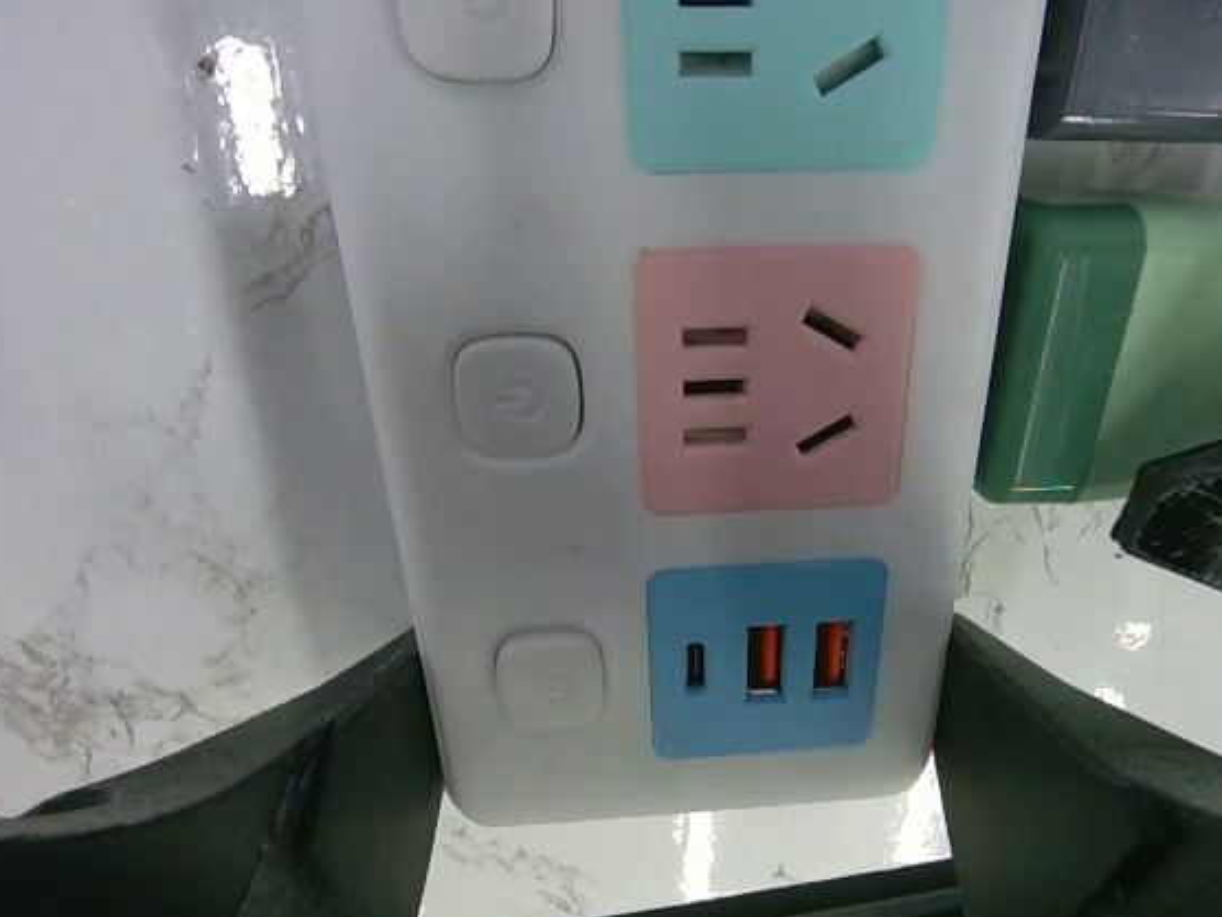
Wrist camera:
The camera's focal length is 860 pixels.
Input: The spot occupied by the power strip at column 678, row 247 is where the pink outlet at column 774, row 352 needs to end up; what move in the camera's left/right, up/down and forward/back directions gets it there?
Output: 11 millimetres to the left, 10 millimetres up, 7 millimetres back.
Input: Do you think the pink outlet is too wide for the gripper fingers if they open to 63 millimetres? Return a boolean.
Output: False
